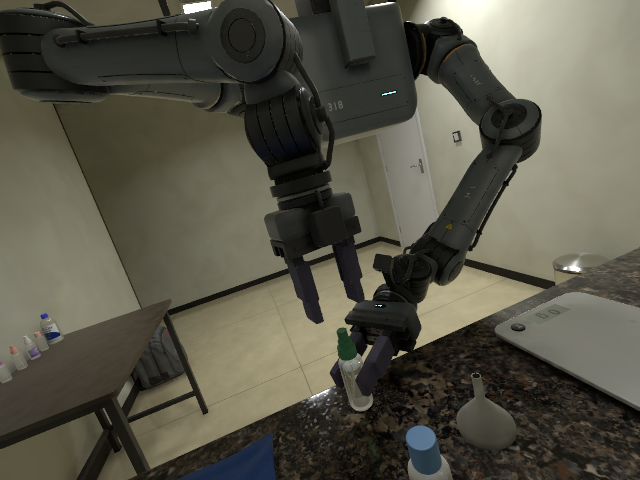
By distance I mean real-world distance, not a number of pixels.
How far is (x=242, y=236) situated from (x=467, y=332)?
380.5 cm

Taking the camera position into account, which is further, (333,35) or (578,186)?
(578,186)

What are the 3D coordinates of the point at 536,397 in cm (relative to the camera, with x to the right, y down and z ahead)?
(24.3, 17.7, 34.3)

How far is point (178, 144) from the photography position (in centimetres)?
372.2

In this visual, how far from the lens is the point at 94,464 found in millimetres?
1639

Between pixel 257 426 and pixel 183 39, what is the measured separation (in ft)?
1.519

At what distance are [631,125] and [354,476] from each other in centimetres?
202.0

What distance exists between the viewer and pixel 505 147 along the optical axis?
55.2 centimetres

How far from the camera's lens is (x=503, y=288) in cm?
235.6

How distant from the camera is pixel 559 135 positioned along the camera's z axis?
5.860 ft

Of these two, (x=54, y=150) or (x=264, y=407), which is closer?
(x=264, y=407)

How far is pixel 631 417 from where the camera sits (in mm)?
295

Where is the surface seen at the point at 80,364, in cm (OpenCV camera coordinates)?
(-95.0, 49.4, 121.6)

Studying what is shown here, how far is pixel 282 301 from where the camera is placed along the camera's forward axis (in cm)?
334.8

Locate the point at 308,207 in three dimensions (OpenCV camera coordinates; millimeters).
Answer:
(-12, -34, 321)

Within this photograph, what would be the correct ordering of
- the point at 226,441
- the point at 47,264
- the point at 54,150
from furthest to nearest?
the point at 54,150 > the point at 47,264 > the point at 226,441

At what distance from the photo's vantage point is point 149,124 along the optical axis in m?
3.612

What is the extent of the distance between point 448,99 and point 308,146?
2.646 m

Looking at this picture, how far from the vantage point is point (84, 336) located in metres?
1.554

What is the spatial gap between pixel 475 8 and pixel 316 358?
8.484 ft

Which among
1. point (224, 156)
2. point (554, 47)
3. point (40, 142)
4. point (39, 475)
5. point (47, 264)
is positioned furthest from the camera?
point (224, 156)

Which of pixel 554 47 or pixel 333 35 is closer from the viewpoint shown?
pixel 333 35
